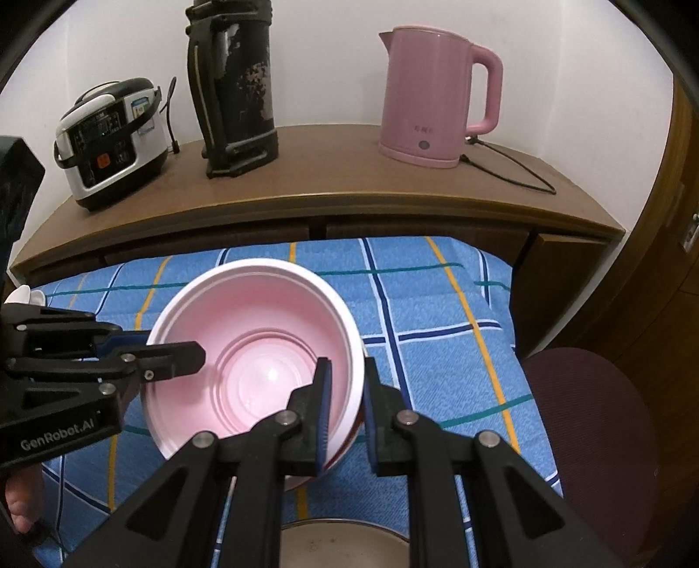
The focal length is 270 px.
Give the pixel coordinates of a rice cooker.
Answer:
(109, 140)

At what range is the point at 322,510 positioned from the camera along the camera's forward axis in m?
0.131

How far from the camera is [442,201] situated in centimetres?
30.0

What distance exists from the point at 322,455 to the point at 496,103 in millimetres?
495

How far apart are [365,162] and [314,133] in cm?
21.1

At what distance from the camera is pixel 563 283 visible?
0.457m

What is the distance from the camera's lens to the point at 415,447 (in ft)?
0.218

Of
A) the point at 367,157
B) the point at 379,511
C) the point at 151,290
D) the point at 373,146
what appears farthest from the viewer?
the point at 373,146

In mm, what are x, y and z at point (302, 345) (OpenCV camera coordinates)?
(-24, 28, 161)

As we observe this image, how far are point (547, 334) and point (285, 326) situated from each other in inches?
33.84

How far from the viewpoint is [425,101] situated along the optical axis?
0.963 feet

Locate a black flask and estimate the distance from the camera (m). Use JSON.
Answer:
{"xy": [236, 88], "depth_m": 0.242}

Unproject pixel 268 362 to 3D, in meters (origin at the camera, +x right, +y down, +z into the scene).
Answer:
(-0.047, 0.041, 0.164)

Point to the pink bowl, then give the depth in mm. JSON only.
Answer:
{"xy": [257, 350], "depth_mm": 166}

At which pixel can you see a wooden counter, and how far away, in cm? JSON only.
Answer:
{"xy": [349, 206], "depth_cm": 29.8}

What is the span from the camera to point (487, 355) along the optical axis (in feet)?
0.674

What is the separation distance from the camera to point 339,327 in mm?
125

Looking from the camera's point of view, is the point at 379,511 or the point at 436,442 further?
the point at 379,511

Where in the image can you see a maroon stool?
(589, 437)

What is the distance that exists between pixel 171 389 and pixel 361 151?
0.426 metres

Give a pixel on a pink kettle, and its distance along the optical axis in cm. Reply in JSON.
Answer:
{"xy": [432, 96], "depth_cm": 28.6}

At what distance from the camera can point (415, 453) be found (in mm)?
65

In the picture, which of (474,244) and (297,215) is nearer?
(297,215)
